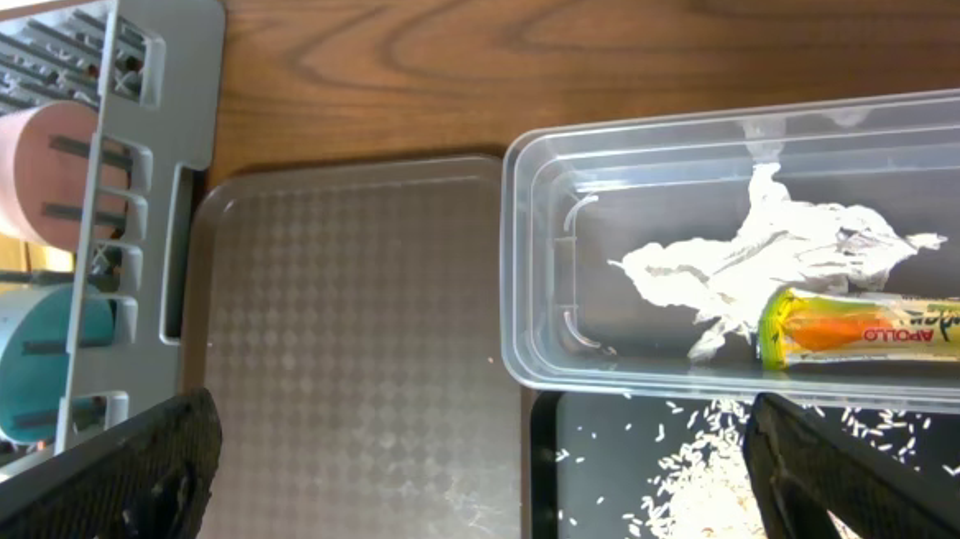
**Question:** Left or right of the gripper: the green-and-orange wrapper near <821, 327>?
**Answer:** Should be right.

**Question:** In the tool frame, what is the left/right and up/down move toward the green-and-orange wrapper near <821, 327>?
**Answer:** It's 18.6 cm to the right and 9.0 cm down in the gripper's frame.

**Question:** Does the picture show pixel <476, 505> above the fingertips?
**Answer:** No.

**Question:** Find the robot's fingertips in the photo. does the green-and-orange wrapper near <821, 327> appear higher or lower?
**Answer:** The green-and-orange wrapper near <821, 327> is higher in the photo.

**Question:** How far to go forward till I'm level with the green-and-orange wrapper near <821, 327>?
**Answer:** About 17.1 cm, forward only.

